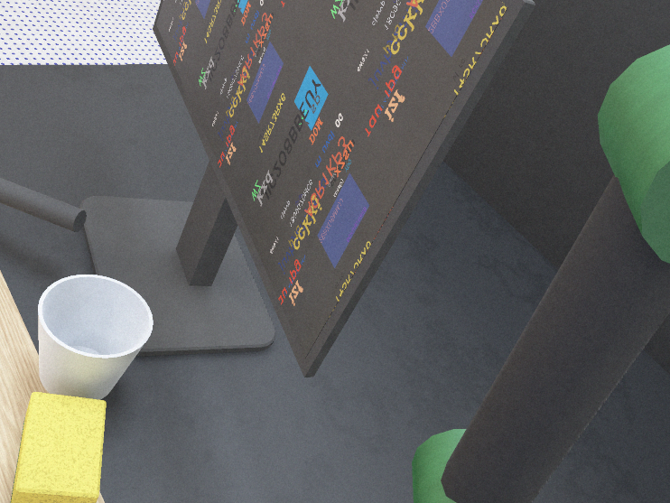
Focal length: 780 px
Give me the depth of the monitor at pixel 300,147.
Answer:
594 mm
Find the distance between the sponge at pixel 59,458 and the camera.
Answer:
571 mm
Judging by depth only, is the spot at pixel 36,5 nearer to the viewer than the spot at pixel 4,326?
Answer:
no
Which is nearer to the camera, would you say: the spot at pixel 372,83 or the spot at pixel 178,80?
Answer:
the spot at pixel 372,83
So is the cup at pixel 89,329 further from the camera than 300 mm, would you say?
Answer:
yes
